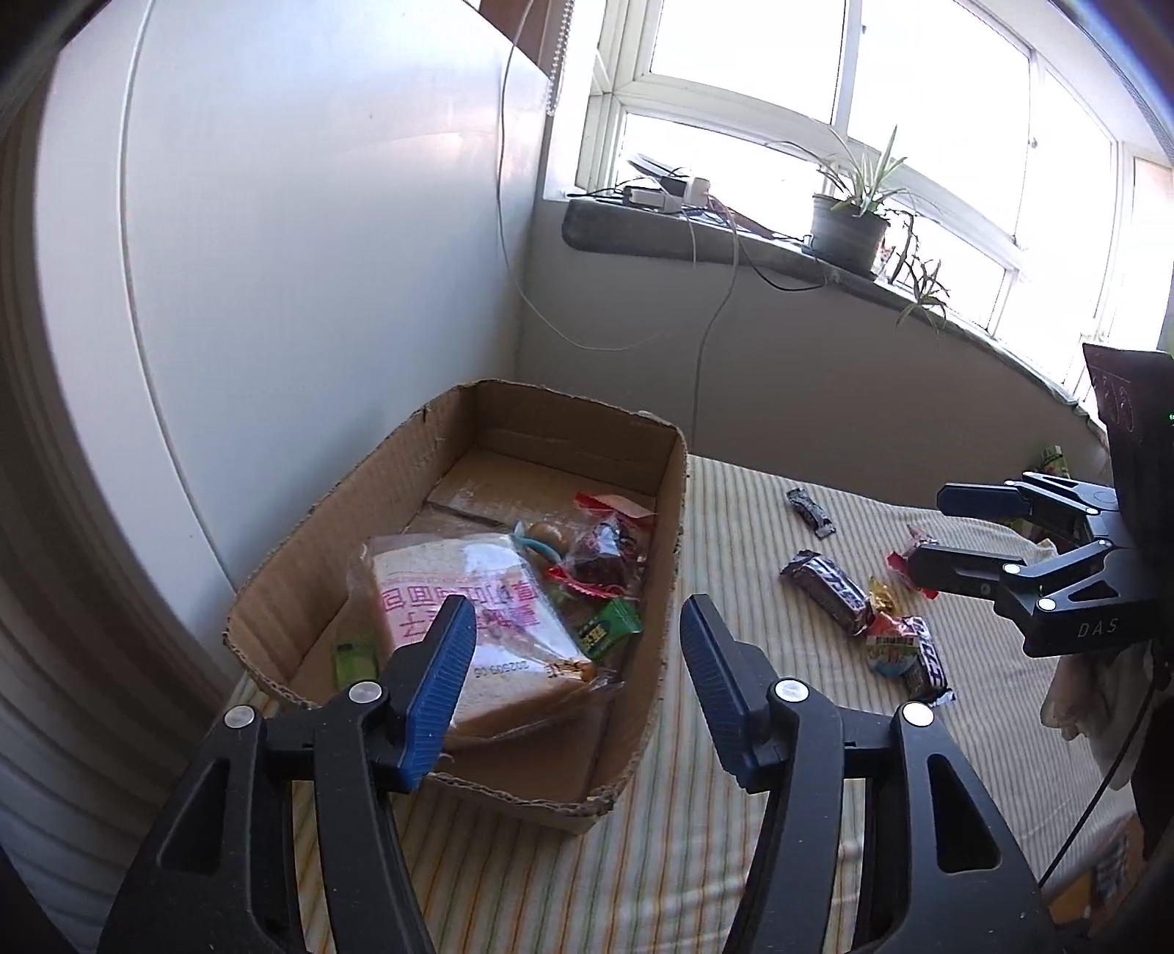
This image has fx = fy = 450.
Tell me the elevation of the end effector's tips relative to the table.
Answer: 10.1 centimetres
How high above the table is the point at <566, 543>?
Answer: 3.1 centimetres
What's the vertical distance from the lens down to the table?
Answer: 20.8 centimetres
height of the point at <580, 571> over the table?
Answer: 3.2 centimetres
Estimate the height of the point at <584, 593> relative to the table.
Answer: 2.7 centimetres
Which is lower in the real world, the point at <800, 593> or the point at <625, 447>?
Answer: the point at <800, 593>
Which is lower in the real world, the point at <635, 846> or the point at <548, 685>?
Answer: the point at <635, 846>
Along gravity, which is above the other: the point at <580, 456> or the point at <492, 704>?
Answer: the point at <492, 704>
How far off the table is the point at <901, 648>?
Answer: 1.7 centimetres
